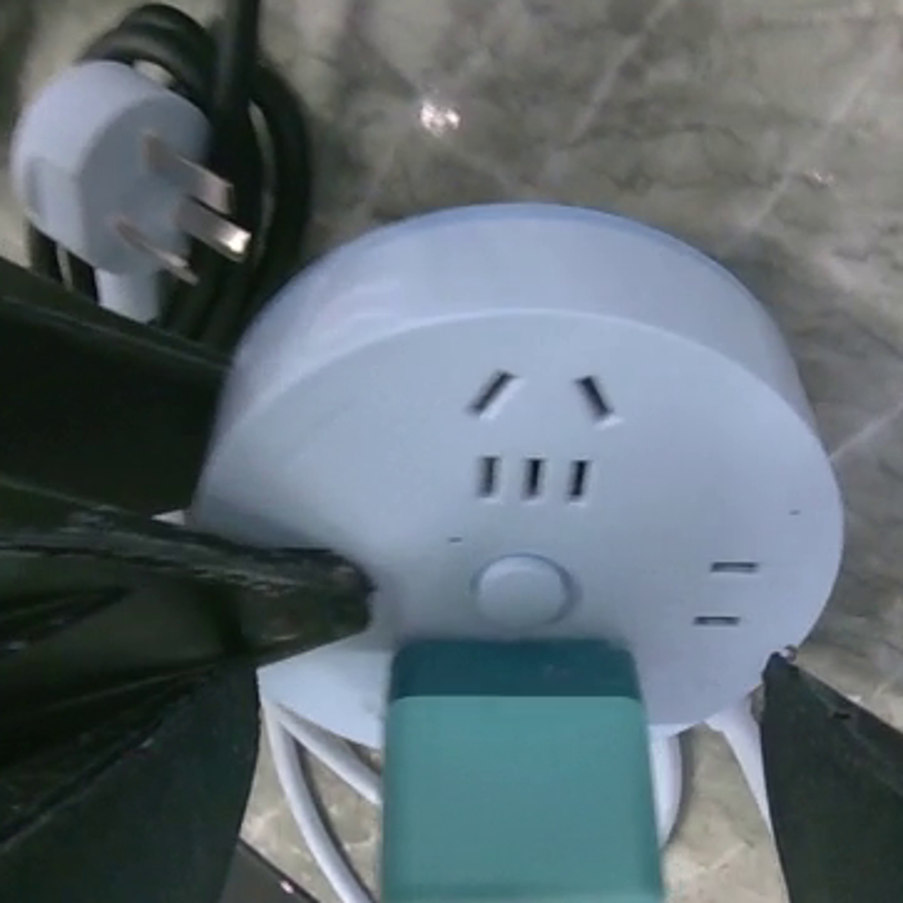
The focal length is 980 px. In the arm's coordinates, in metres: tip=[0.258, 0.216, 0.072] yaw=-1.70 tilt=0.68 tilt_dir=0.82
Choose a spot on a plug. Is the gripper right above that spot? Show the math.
Plug: at (523, 861)
Going straight down, the gripper lands at: (503, 681)
Error right in the picture ≈ 0.018 m
Error up in the picture ≈ -0.011 m
Picture right, in the arm's axes = (cos(yaw), sin(yaw)) = (cos(-1.70), sin(-1.70)) = (-0.129, -0.992)
Picture up, in the arm's axes = (-sin(yaw), cos(yaw)) = (0.992, -0.129)
Move = error right * picture right + error up * picture up = 0.018 * (-0.129, -0.992) + (-0.011) * (0.992, -0.129) = (-0.013, -0.016) m
Target = tip + move = (0.258, 0.216) + (-0.013, -0.016) = (0.245, 0.200) m
Distance to move = sqrt((-0.013)^2 + (-0.016)^2) = 0.021 m
Lined up (within 0.02 m)? 0.021 >= 0.02, so no
